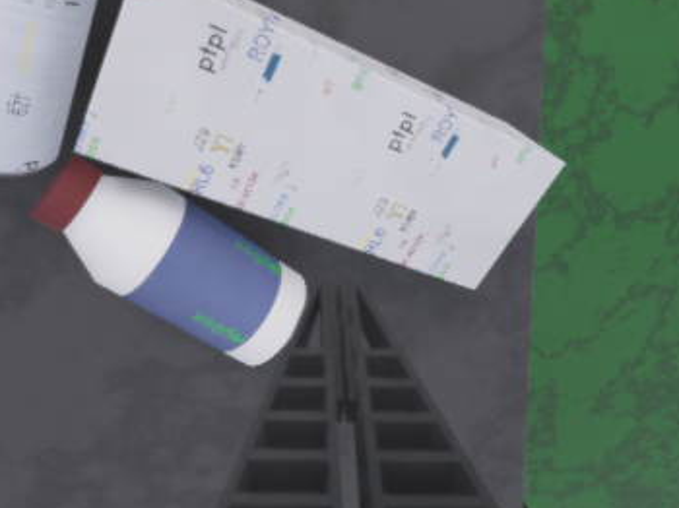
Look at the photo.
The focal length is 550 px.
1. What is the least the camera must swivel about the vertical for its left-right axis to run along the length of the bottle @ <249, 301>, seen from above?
around 45 degrees
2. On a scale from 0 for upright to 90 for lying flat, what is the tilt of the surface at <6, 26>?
around 74 degrees
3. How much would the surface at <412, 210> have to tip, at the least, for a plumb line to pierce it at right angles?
around 0 degrees
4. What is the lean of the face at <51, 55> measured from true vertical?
around 42 degrees
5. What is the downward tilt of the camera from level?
around 54 degrees
